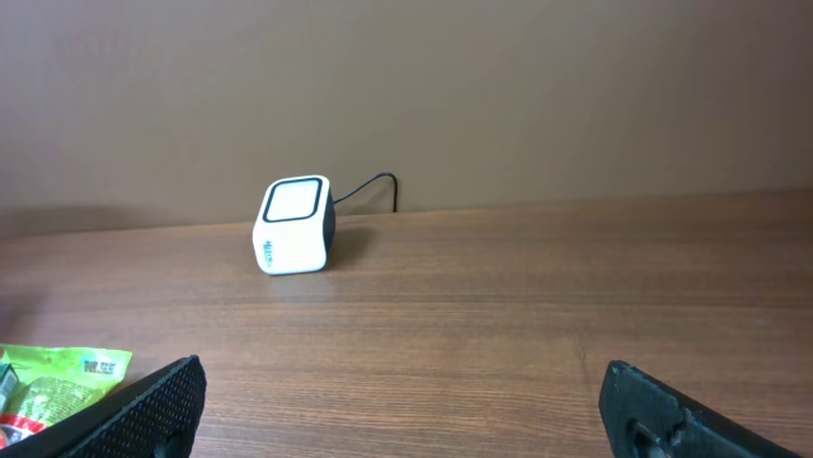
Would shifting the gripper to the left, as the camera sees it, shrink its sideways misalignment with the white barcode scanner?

Yes.

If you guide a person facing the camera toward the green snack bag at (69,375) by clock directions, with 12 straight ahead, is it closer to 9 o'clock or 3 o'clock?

3 o'clock.

